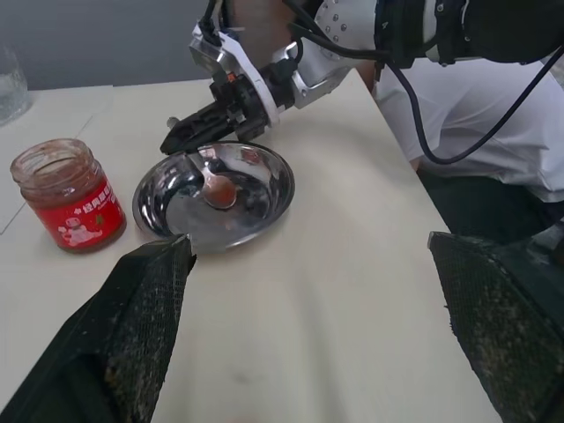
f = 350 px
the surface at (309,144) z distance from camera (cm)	38.7
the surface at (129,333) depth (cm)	6.1
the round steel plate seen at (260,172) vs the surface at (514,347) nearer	surface at (514,347)
